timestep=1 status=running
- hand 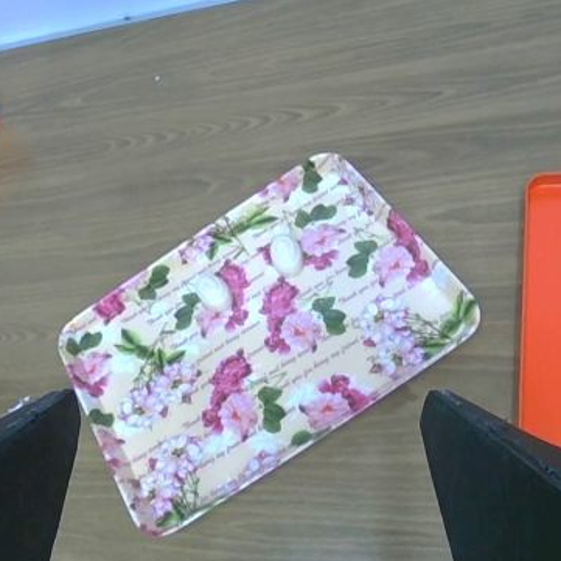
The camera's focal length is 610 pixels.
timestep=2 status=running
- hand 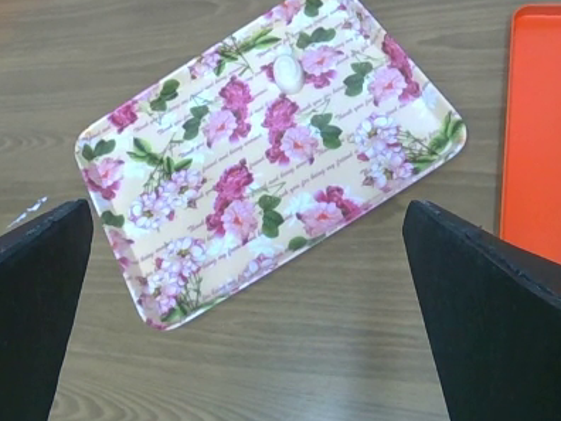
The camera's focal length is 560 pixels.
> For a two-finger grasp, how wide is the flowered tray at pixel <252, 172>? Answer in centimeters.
29.6
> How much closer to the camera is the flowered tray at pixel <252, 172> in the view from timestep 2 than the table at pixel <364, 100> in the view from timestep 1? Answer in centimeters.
8.0
